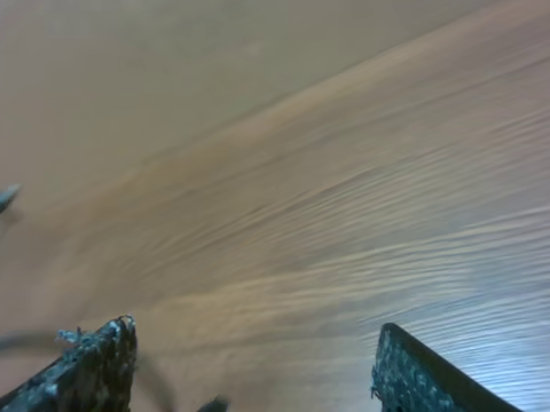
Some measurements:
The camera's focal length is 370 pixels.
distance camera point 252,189 I'd say 58 cm.
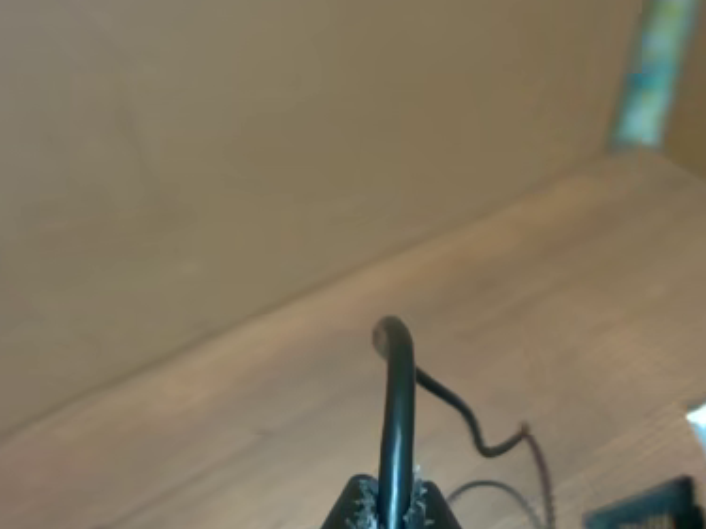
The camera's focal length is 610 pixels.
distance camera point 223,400 I'd say 69 cm.
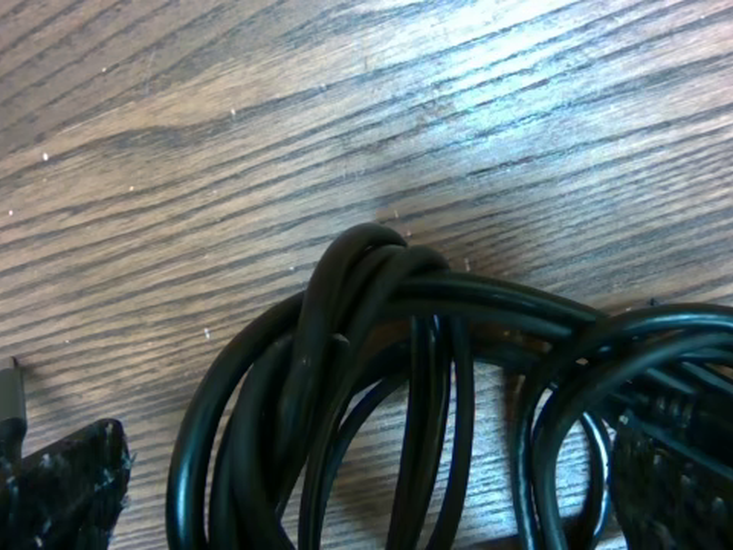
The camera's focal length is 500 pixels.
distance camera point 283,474 I'd say 7 cm.
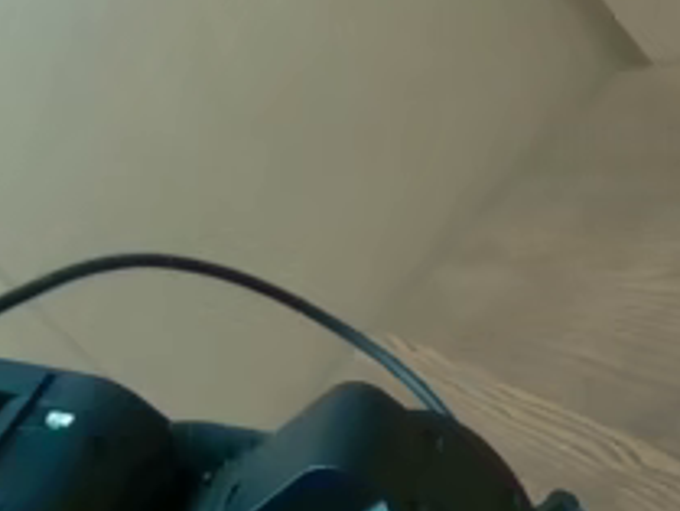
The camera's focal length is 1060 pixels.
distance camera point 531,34 I'd say 115 cm.
